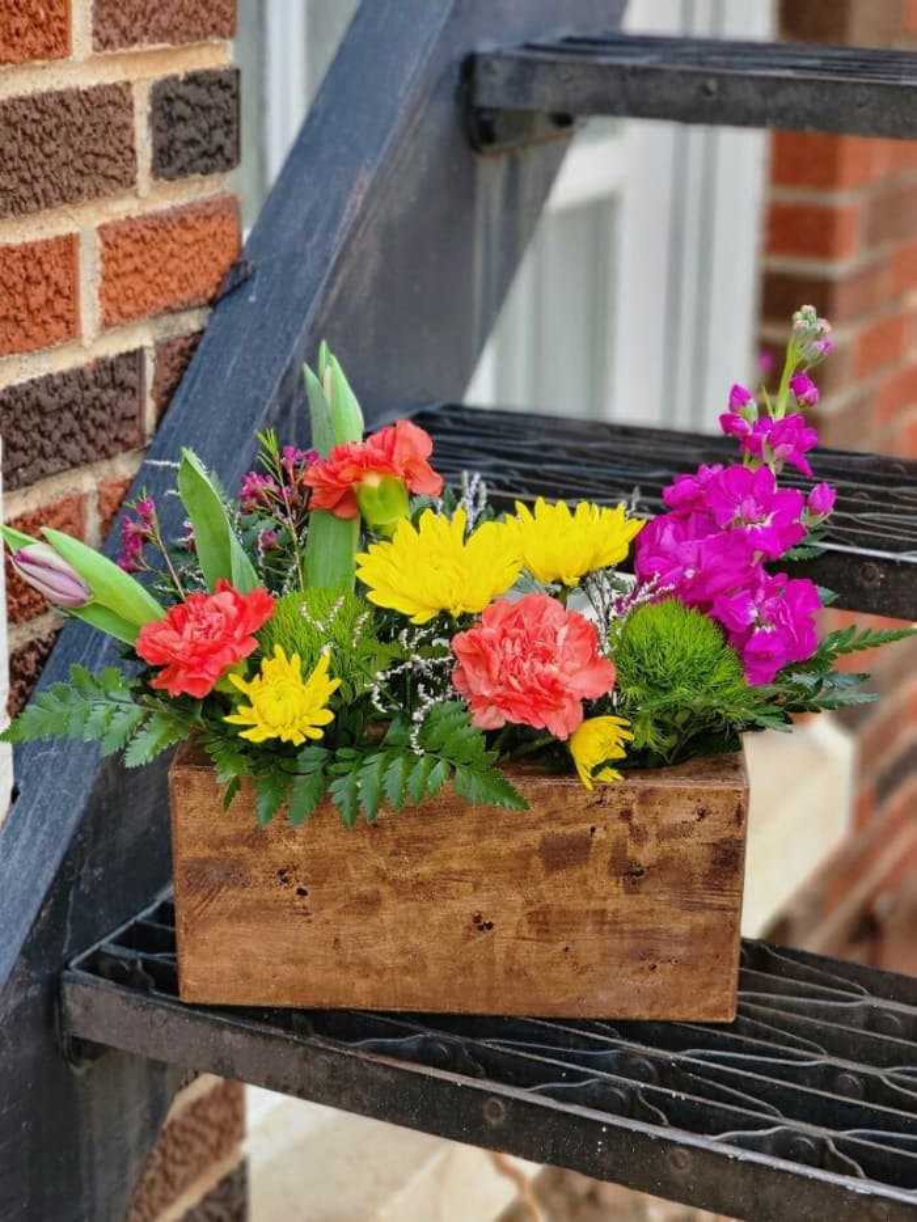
[INFO] larger item between the red carnation at <203, 638> and the wooden box planter: wooden box planter
[INFO] length of the yellow chrysanthemum at <440, 566> (m): 0.08
[INFO] the pink carnation at <529, 666> - width (m): 0.08
